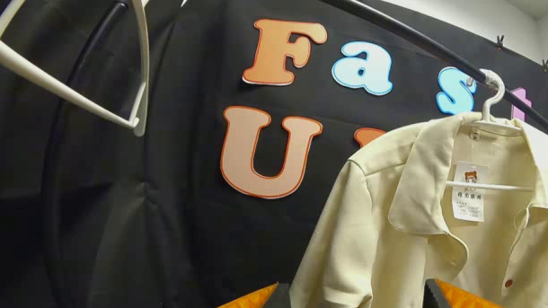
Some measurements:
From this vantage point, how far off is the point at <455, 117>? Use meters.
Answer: 0.334 m
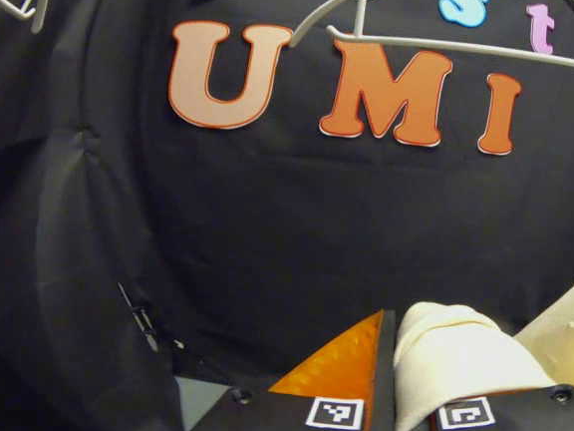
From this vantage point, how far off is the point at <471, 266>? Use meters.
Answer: 0.852 m
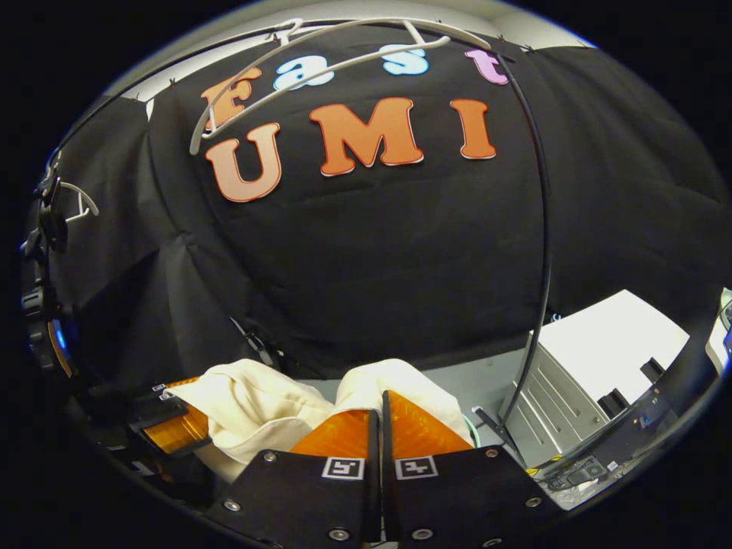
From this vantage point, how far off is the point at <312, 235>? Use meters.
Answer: 0.887 m
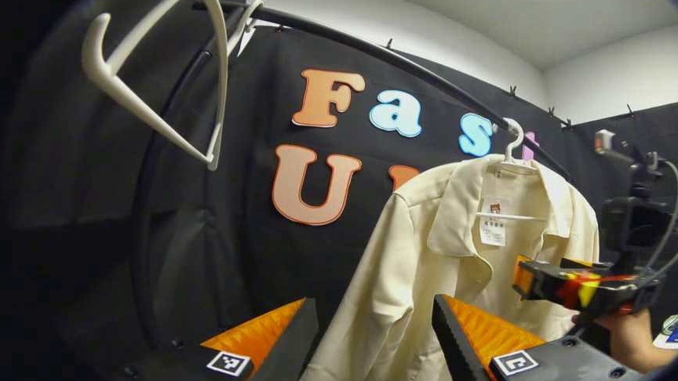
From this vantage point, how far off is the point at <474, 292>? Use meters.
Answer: 0.333 m
